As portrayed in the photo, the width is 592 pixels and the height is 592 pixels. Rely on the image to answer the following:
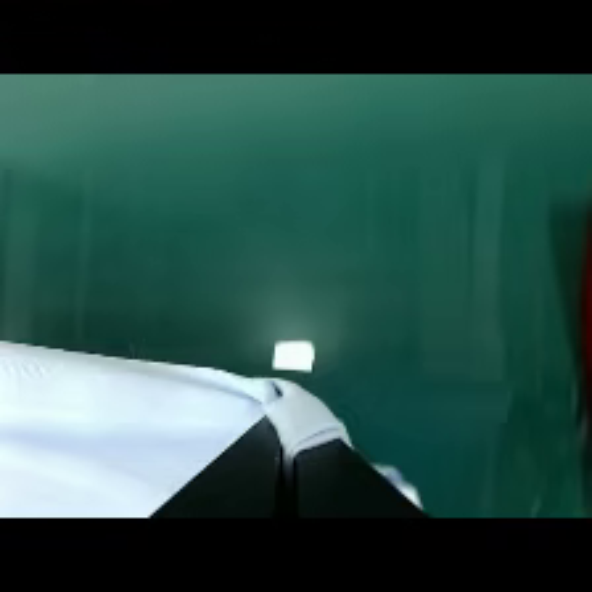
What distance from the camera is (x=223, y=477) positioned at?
0.392ft

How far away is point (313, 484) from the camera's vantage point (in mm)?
118

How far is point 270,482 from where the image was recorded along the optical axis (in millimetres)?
119

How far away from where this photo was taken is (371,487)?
4.50 inches
